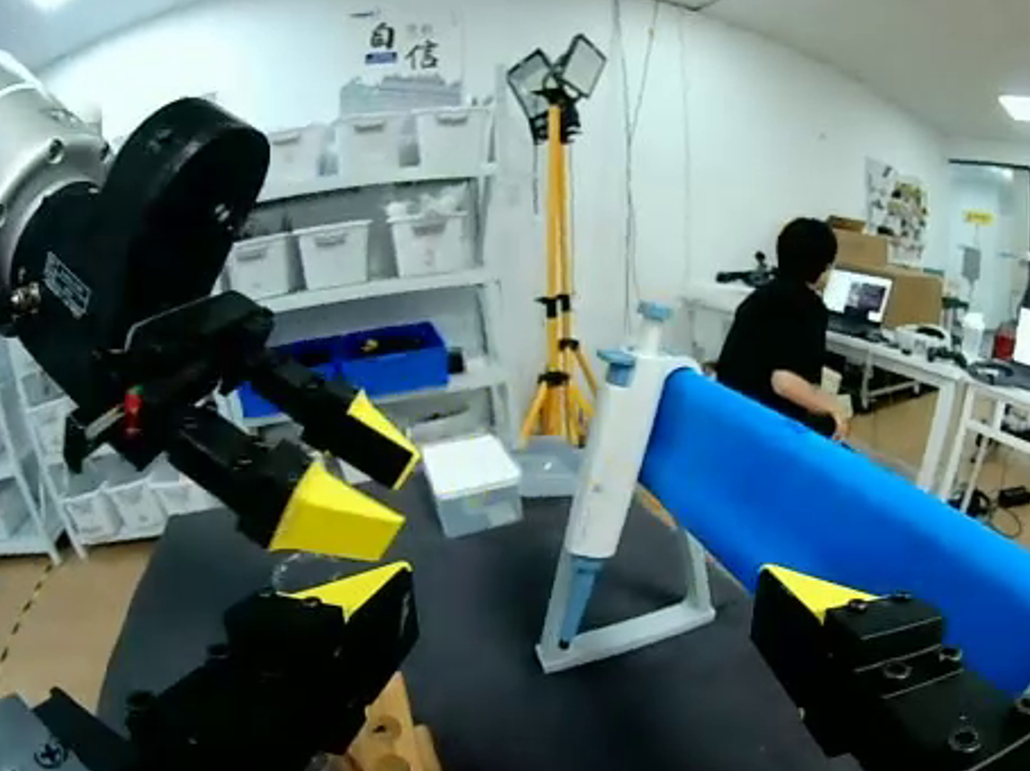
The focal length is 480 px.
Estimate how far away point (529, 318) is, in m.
2.42
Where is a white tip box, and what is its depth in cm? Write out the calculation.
Pixel: (475, 475)
Edge pixels: (433, 494), (519, 471)
Size in the image = √((519 - 433)² + (494 - 471)²) = 89 px
Real size ≈ 10.5 cm
Depth = focal length × real size / size in the image = 480 × 10.5 / 89 = 56.6 cm
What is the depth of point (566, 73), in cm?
137.8
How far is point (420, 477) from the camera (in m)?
0.68
